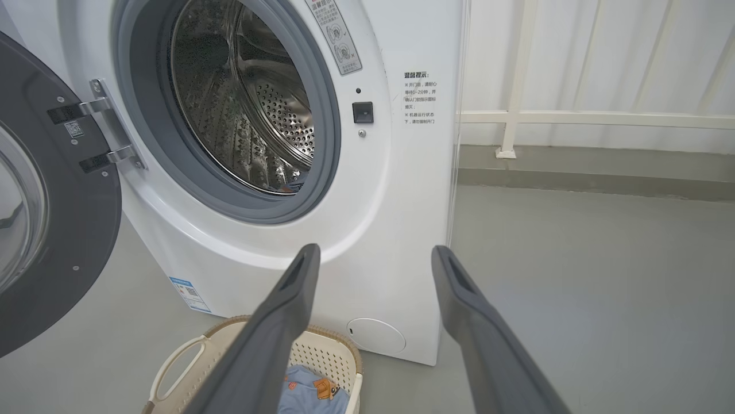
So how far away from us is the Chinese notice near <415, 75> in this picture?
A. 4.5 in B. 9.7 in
B

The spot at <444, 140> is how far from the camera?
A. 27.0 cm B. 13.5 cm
A

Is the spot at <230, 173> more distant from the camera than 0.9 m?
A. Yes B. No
B

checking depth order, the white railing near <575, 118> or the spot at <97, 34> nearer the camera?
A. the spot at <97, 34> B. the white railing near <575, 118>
A

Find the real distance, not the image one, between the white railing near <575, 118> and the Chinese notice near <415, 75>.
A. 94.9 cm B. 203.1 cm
A

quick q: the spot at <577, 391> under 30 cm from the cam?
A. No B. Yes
A

